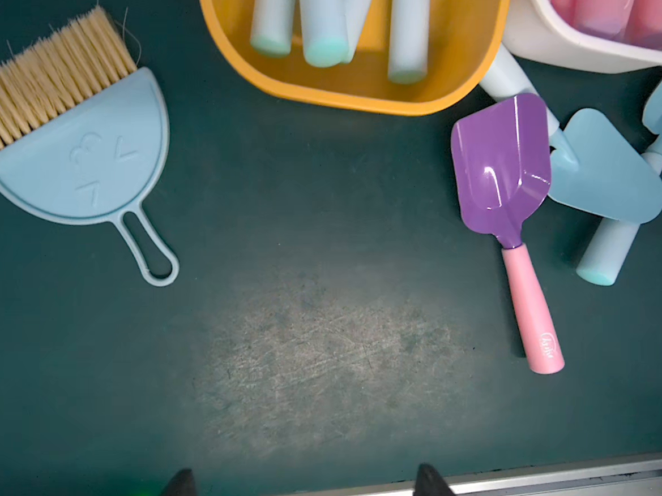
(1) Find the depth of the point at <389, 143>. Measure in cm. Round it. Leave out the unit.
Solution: 28
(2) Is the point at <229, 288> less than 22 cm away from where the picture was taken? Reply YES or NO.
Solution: NO
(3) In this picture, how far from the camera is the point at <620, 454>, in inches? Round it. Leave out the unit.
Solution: 15
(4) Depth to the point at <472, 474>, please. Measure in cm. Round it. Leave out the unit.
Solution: 36
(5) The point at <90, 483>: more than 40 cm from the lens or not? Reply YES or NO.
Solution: NO
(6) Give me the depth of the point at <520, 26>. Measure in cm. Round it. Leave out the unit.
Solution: 23
